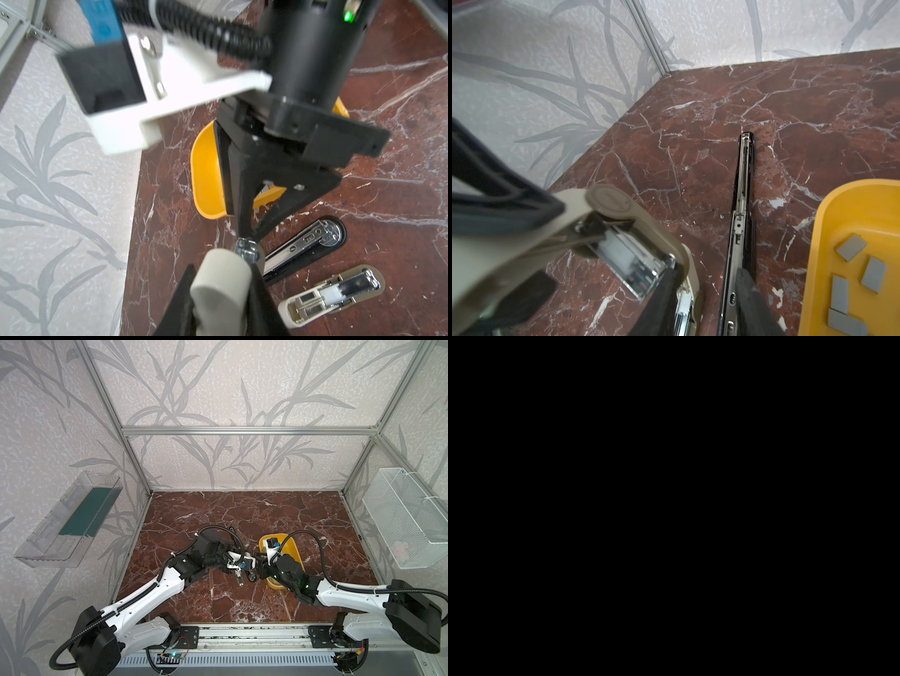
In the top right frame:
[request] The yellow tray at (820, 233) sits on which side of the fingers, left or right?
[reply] Right.
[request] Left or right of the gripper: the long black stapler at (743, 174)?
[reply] Right.
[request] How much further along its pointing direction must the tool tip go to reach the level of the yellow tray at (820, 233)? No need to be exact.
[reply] Around 5 cm.
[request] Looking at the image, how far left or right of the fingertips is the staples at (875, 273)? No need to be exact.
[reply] Right: 16 cm.
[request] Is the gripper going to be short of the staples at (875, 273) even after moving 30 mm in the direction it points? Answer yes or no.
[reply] Yes.
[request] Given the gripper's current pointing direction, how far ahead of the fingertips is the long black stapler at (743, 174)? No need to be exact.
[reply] Around 17 cm.
